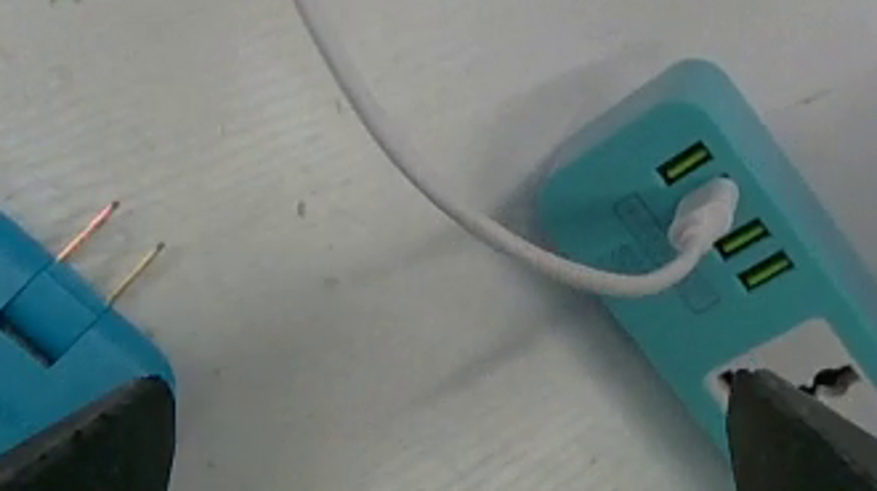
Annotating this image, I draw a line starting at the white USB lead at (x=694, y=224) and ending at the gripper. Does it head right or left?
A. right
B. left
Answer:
B
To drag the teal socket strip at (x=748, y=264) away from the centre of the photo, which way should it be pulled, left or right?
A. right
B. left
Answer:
A
